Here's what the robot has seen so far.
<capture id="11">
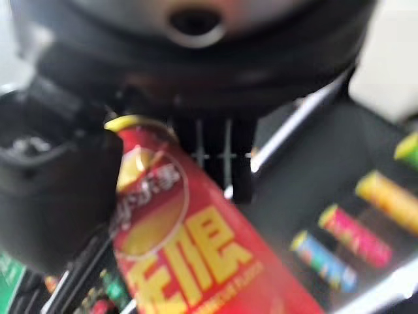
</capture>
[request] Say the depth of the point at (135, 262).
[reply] 6.6 cm
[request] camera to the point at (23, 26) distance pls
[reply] 4.6 cm
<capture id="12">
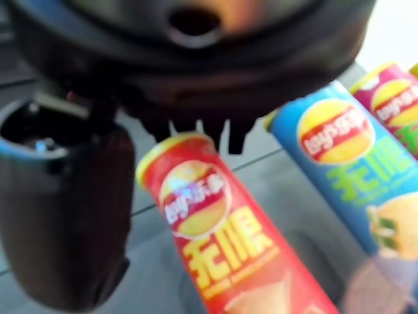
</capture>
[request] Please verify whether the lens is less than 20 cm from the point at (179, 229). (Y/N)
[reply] Y
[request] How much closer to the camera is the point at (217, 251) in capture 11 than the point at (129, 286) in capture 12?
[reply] 14.9 cm
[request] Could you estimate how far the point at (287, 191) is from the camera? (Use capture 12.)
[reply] 29.0 cm
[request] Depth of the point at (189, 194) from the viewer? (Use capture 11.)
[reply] 7.1 cm
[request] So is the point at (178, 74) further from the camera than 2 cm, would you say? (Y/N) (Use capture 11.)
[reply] Y
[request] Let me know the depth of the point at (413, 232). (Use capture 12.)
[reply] 11.4 cm
